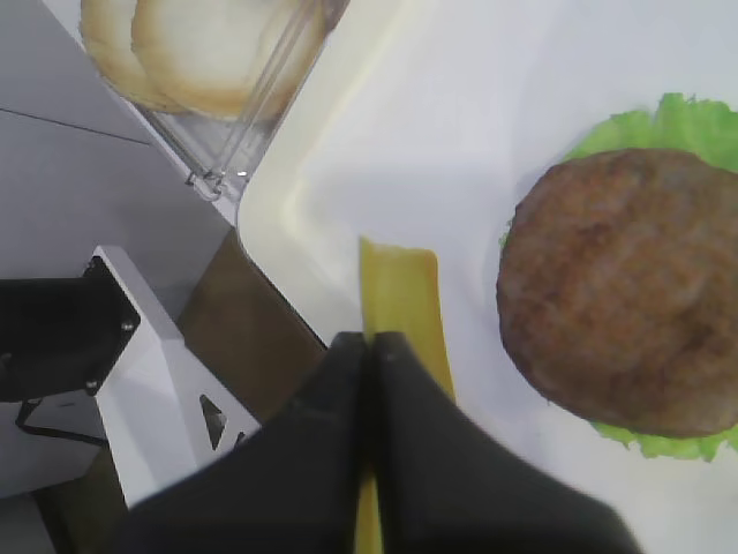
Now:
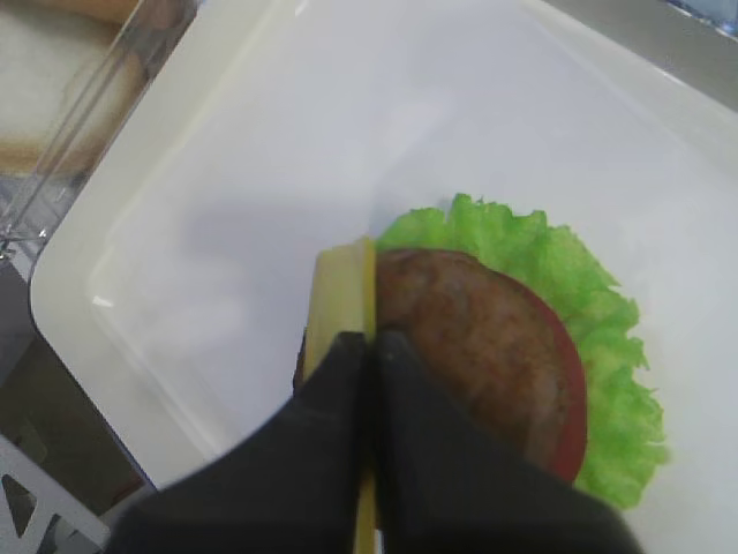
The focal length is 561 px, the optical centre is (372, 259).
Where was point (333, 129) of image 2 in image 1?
[515, 48]
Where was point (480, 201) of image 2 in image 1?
[692, 99]
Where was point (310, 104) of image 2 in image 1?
[489, 25]
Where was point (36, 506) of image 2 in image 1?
[226, 425]
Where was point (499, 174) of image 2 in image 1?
[705, 73]
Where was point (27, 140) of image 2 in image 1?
[231, 87]
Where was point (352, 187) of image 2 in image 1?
[536, 104]
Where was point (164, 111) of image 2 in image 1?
[346, 50]
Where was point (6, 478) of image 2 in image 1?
[203, 397]
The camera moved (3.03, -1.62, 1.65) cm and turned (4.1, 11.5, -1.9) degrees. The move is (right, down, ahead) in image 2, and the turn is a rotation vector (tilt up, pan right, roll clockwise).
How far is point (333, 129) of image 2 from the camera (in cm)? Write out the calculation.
In image 1: (515, 48)
Lens distortion: small
With the camera's turn undone = (515, 48) rotated by (-4.1, -11.5, 1.9) degrees = (403, 101)
Disparity in x = 403 - 333 = 70 px
Pixels from centre = 403 - 372 = 31 px
Depth = (focal length · move right - pixels from centre · move ahead) / disparity = (561 · 3.03 - 31 · 1.65) / 70 = (1699.83 - 51.15) / 70 = 1648.68 / 70 = 23.6 cm
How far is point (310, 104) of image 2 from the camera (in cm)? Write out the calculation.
In image 1: (489, 25)
Lens distortion: small
With the camera's turn undone = (489, 25) rotated by (-4.1, -11.5, 1.9) degrees = (380, 77)
Disparity in x = 380 - 310 = 70 px
Pixels from centre = 380 - 372 = 8 px
Depth = (focal length · move right - pixels from centre · move ahead) / disparity = (561 · 3.03 - 8 · 1.65) / 70 = (1699.83 - 13.2) / 70 = 1686.63 / 70 = 24.1 cm
